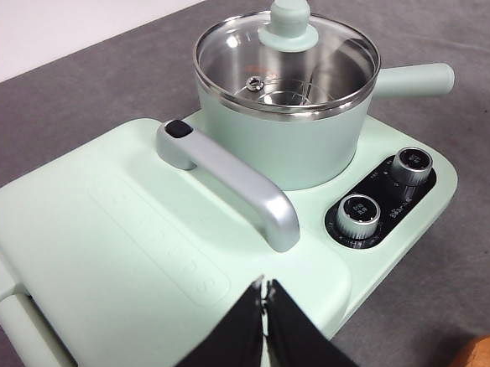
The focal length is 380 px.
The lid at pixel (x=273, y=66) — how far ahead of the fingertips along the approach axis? Something like 23.5 cm.
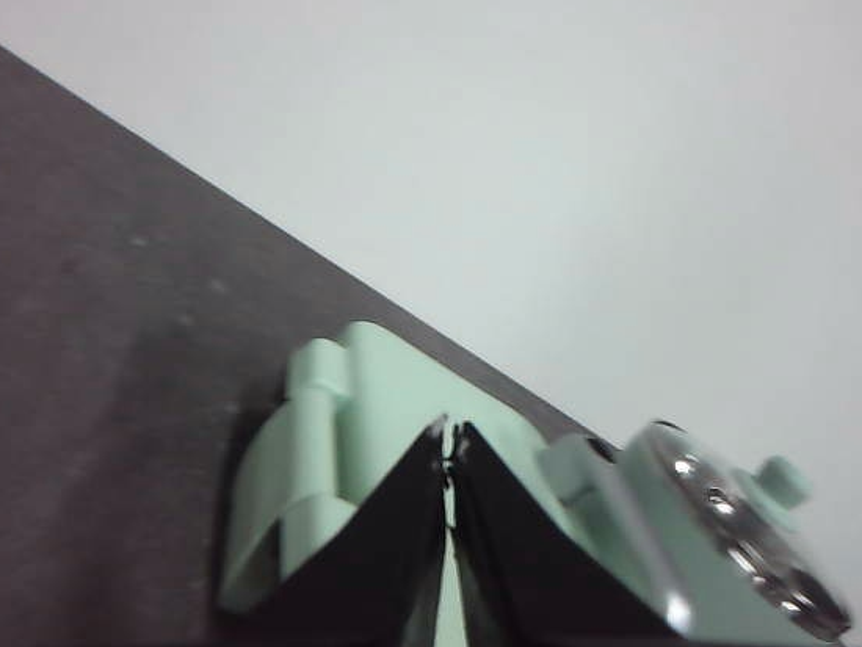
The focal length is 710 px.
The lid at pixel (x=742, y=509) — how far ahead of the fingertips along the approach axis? Something like 24.6 cm.
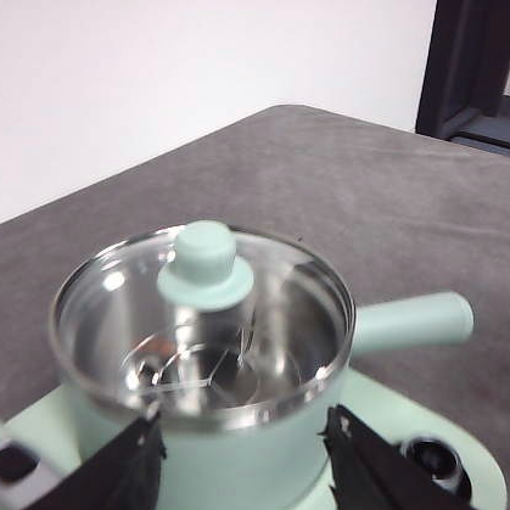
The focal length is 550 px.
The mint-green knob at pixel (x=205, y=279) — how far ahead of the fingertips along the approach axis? Something like 15.3 cm.
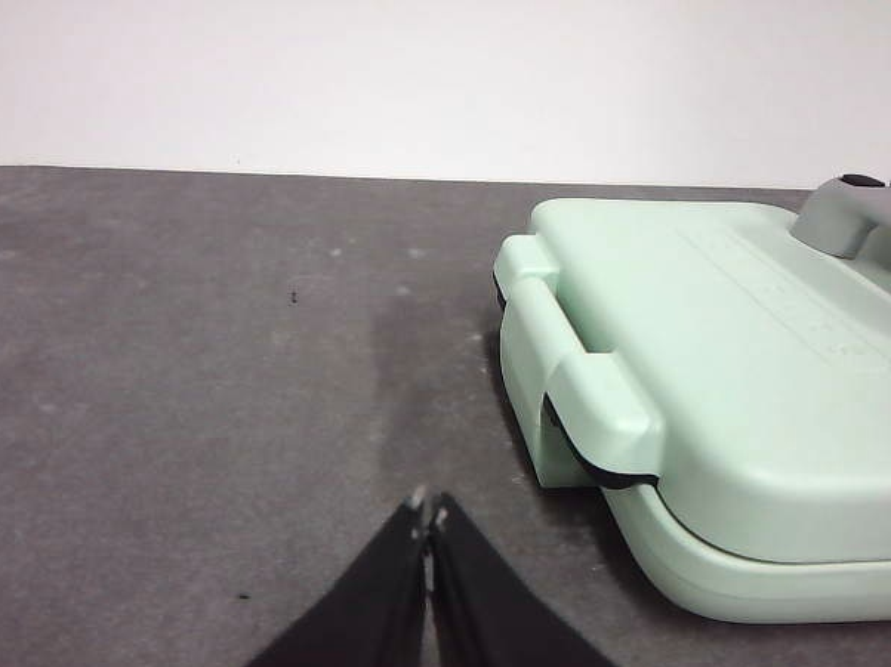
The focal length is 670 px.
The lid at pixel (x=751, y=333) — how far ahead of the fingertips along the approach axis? Something like 14.6 cm.
